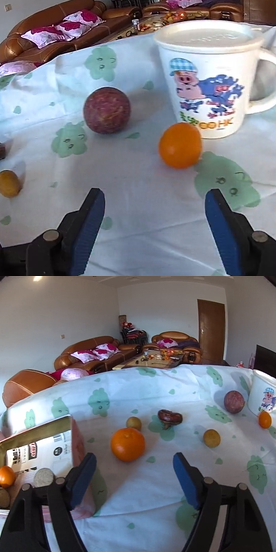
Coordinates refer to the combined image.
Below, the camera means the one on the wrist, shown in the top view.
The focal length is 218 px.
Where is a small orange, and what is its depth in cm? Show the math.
Pixel: (180, 144)
Endpoints: (180, 122), (180, 169)
Apparent size = 169 − 122 = 47 px
Real size ≈ 3.9 cm
Distance = focal length × real size ÷ apparent size = 218 × 3.9 ÷ 47 = 18.1 cm
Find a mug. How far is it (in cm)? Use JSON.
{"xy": [207, 84], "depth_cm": 16.5}
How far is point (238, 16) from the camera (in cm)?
261.8
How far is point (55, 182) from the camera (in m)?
0.19
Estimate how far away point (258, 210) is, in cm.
14.2
